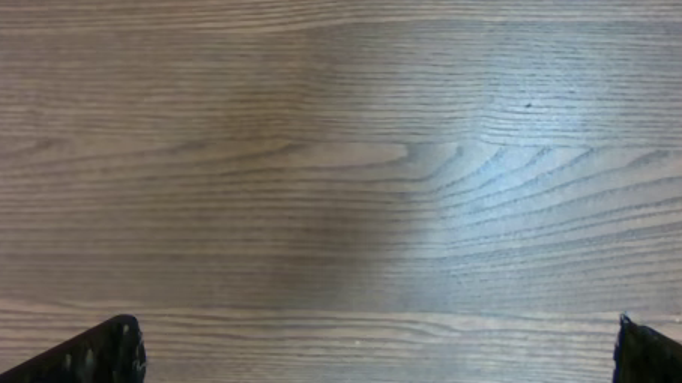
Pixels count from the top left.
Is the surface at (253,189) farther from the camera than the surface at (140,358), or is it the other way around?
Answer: surface at (253,189)
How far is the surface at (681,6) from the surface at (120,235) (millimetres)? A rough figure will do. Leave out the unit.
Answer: 441
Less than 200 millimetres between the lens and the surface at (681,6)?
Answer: No.
